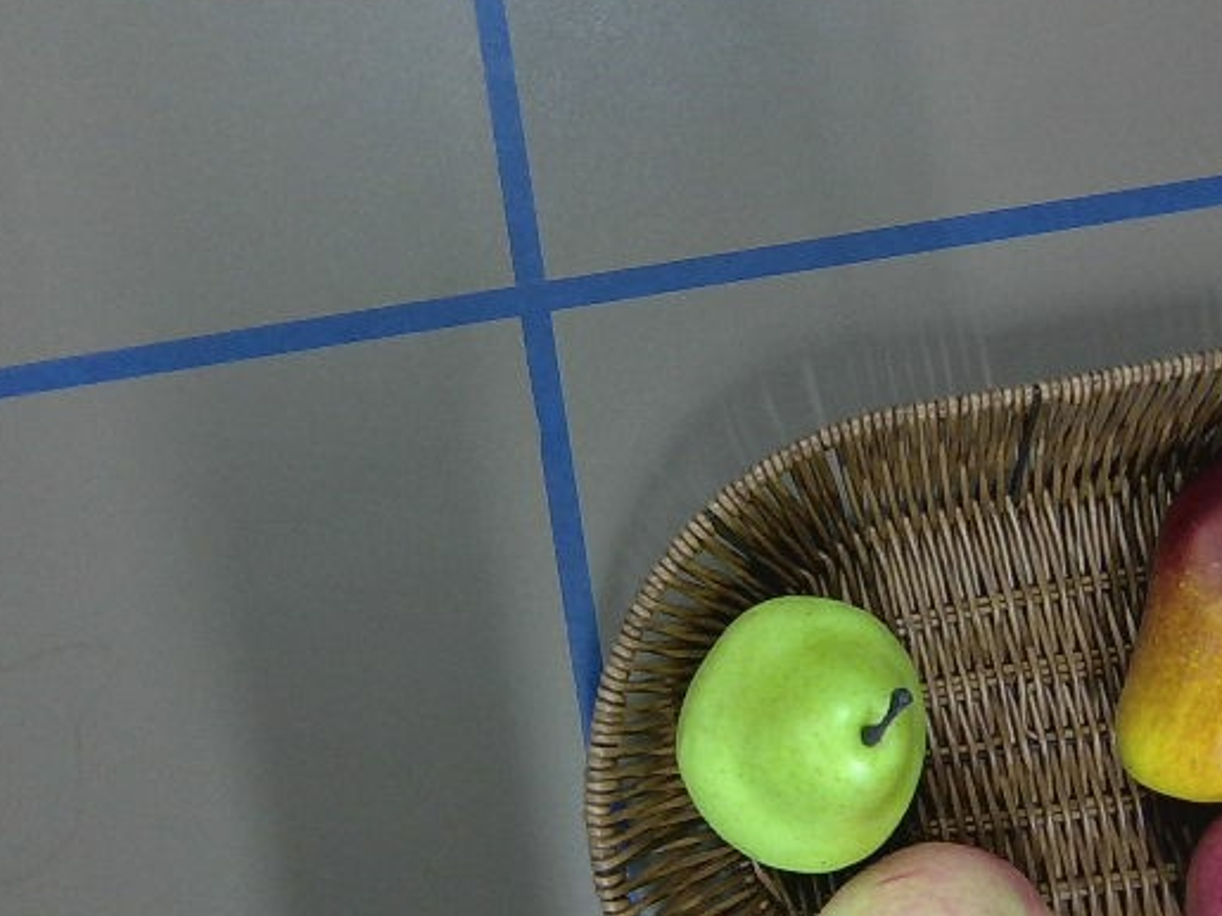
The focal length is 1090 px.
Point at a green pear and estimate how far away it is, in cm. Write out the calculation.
Location: (803, 717)
Edge pixels: (760, 862), (846, 606)
Span in pixels = √((846 - 760)² + (862 - 606)²) = 270 px
Actual span ≈ 7.5 cm
Distance = focal length · actual span / span in pixels = 1090 · 7.5 / 270 = 30.3 cm
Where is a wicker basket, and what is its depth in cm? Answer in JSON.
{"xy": [985, 518], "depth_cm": 35.5}
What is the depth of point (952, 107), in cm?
36.8
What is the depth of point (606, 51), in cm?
36.7
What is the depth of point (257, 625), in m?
0.362
